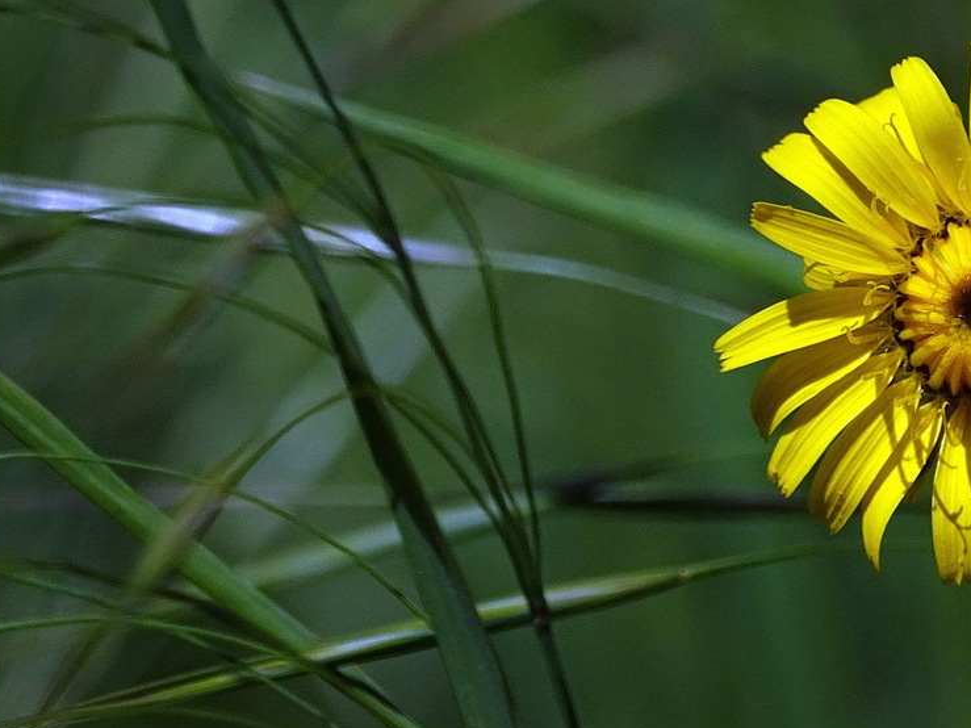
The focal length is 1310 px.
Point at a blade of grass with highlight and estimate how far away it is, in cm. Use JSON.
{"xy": [381, 446], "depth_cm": 8.5}
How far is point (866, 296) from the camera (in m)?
0.090
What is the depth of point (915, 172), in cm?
8.7
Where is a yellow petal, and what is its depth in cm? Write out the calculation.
Pixel: (959, 500)
Edges: (957, 584), (963, 402)
Span in pixels = √((963 − 957)² + (584 − 402)²) = 182 px
Actual span ≈ 1.2 cm
Distance = focal length × actual span / span in pixels = 1310 × 1.2 / 182 = 8.6 cm
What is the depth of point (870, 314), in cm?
9.0
